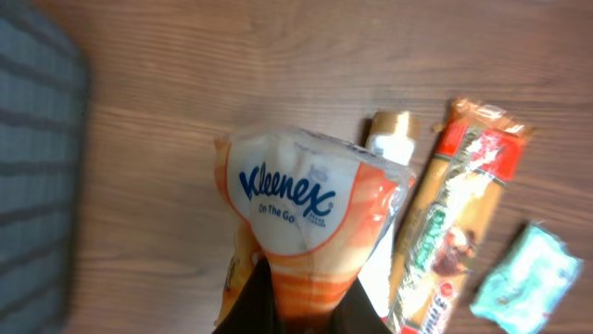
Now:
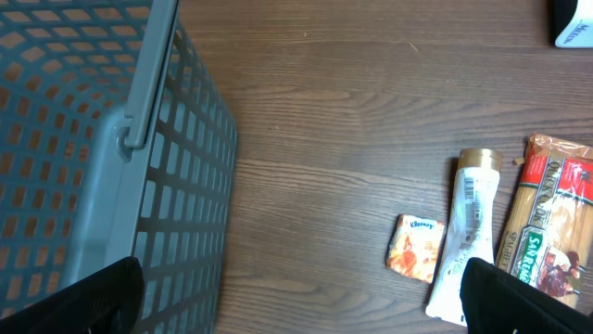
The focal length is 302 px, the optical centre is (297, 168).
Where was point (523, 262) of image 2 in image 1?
[424, 242]
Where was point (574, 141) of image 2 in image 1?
[494, 109]
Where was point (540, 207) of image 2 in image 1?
[449, 183]
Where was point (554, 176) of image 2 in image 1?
[468, 150]
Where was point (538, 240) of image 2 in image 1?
[441, 219]
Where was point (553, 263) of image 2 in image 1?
[451, 244]
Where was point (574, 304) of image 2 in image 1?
[463, 283]
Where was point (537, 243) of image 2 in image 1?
[440, 222]
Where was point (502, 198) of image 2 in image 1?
[415, 169]
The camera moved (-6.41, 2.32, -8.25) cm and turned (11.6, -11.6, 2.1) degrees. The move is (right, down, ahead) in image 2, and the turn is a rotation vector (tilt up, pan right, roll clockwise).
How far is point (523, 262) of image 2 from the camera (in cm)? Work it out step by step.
Match in image 1: (424, 242)
Lens distortion: small
With the camera's turn undone = (424, 242) rotated by (-11.6, 11.6, -2.1) degrees = (523, 318)
Shift in y = 318 - 262 = 56 px
Pixels from centre = 318 - 168 = 150 px
Depth = (focal length * move down - pixels from centre * move ahead) / shift = (302 * 2.32 - 150 * (-8.25)) / 56 = (700.64 - (-1237.5)) / 56 = 1938.14 / 56 = 34.6 cm
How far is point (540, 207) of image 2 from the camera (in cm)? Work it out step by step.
Match in image 1: (449, 183)
Lens distortion: small
With the camera's turn undone = (449, 183) rotated by (-11.6, 11.6, -2.1) degrees = (544, 245)
Shift in y = 245 - 207 = 38 px
Pixels from centre = 245 - 168 = 77 px
Depth = (focal length * move down - pixels from centre * move ahead) / shift = (302 * 2.32 - 77 * (-8.25)) / 38 = (700.64 - (-635.25)) / 38 = 1335.89 / 38 = 35.2 cm
